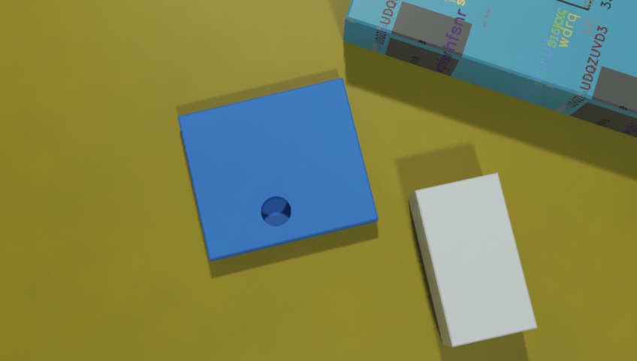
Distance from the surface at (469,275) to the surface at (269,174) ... 77 millimetres
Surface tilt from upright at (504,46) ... 90°
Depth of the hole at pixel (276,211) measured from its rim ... 7 millimetres
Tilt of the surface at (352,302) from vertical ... 90°
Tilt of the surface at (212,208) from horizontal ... 0°
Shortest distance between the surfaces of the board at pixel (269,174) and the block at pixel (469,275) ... 13 millimetres
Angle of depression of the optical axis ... 81°
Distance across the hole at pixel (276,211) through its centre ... 11 millimetres
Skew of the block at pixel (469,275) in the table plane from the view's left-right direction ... 78°
